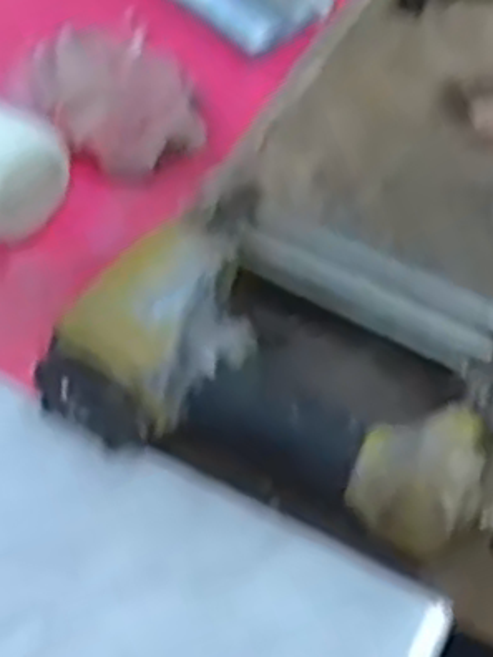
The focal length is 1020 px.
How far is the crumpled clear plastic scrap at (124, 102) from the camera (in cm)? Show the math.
Endpoints: (64, 27), (192, 153)
Physical size ≈ 10.4 cm
Size in pixels = √((192 − 64)² + (153 − 27)²) = 180 px
Depth = focal length × physical size / size in pixels = 1020 × 10.4 / 180 = 58.9 cm
